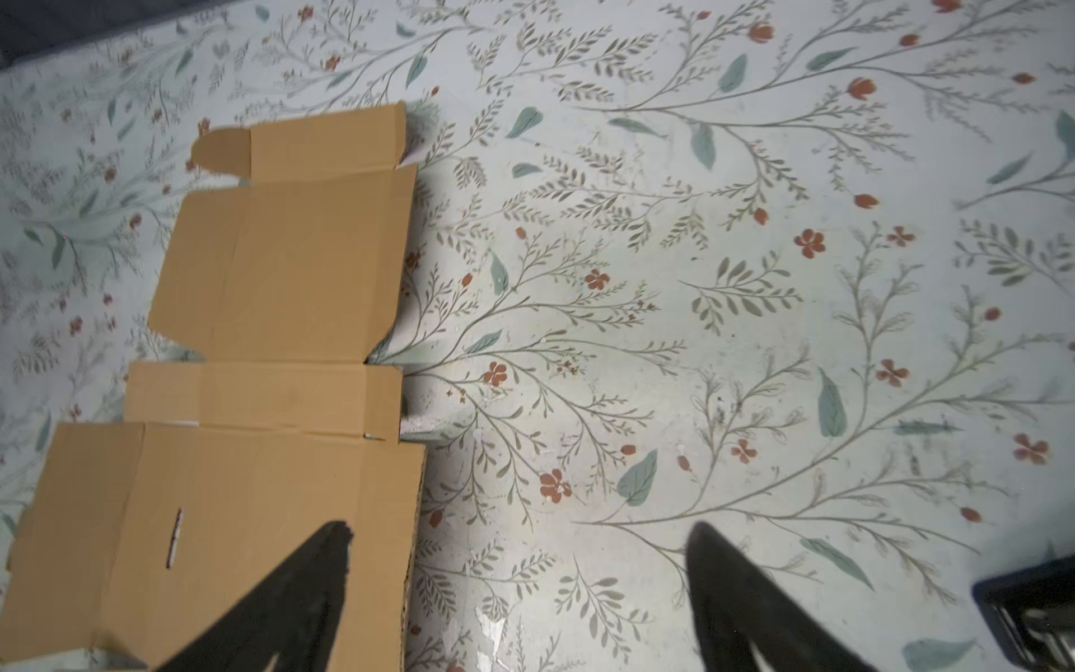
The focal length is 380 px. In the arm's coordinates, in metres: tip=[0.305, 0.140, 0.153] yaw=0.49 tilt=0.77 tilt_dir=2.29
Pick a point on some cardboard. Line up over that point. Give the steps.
Cardboard: at (262, 292)
Spot straight below the gripper: (574, 488)
Error right in the image ≈ -0.255 m
Error up in the image ≈ 0.137 m
Image right, in the arm's axes = (cos(yaw), sin(yaw)) = (cos(0.49), sin(0.49)) = (0.882, 0.471)
Image up, in the arm's axes = (-sin(yaw), cos(yaw)) = (-0.471, 0.882)
Move = error right · image right + error up · image up = -0.255 · (0.882, 0.471) + 0.137 · (-0.471, 0.882) = (-0.289, 0.001) m
Target = tip + move = (0.305, 0.140) + (-0.289, 0.001) = (0.016, 0.141) m
Distance to move = √((-0.289)² + 0.001²) = 0.289 m
Lined up already (within 0.02 m)? 0.289 ≥ 0.02, so no
